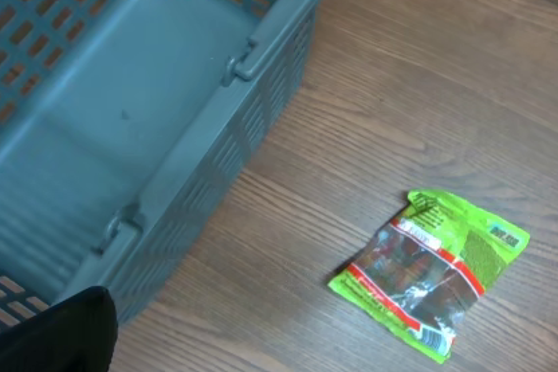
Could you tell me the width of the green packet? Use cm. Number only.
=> 11.8
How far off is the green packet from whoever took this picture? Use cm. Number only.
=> 44.3
